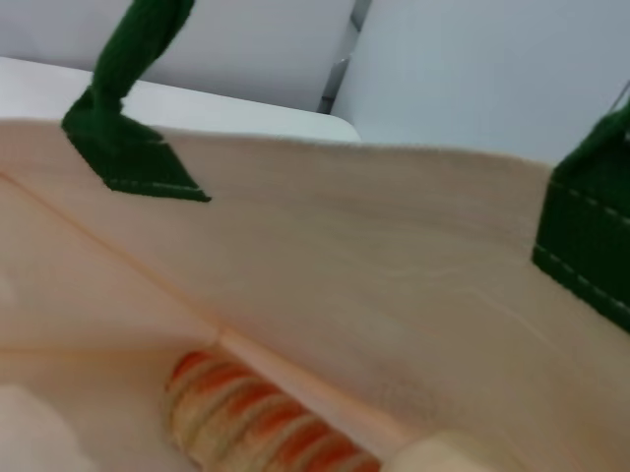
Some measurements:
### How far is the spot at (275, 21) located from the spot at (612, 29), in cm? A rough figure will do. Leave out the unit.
33

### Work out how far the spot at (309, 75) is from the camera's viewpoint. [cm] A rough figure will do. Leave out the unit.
67

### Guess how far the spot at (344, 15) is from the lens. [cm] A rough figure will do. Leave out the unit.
63

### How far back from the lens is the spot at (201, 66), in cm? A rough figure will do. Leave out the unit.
62

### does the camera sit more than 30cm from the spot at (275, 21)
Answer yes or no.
yes

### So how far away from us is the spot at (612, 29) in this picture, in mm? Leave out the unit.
395

